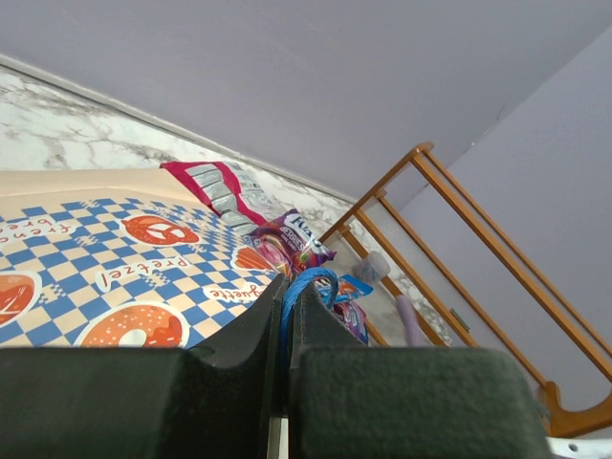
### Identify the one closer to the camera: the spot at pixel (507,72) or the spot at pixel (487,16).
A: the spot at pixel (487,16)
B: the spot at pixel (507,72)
A

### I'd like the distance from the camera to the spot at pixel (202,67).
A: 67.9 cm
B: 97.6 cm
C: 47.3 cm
A

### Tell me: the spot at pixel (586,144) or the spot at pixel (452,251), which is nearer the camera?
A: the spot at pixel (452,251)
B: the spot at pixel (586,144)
B

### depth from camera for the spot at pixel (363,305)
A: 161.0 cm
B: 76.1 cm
B

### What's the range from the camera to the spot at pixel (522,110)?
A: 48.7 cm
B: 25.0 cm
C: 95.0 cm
C

